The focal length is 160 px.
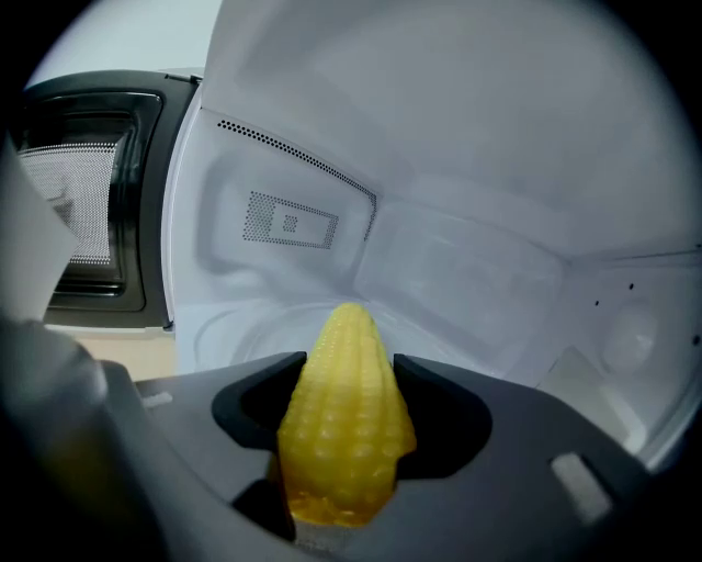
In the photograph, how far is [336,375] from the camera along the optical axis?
3.01 inches

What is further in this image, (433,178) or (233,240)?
(433,178)

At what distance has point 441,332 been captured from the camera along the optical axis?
0.217 meters

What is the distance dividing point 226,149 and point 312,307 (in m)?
0.195

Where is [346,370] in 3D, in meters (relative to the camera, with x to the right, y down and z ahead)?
(-0.003, 0.050, 0.080)

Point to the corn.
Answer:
[346,423]

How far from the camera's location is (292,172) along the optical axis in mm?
163

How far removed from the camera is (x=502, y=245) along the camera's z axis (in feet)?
0.521

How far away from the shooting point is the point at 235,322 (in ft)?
0.455

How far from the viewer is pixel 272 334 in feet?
0.479

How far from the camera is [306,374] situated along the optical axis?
78mm

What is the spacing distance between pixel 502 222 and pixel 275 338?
0.278m

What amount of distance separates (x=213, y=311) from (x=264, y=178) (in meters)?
0.148

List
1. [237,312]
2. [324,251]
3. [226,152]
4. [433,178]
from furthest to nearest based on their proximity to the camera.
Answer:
[324,251], [433,178], [237,312], [226,152]

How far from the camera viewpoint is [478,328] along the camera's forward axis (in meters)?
0.182

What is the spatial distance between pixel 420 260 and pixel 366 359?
19.2 cm

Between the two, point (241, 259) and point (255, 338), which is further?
point (241, 259)

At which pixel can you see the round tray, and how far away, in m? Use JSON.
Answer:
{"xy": [253, 328], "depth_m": 0.141}

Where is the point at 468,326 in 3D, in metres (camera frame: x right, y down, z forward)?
(0.158, 0.068, 0.191)
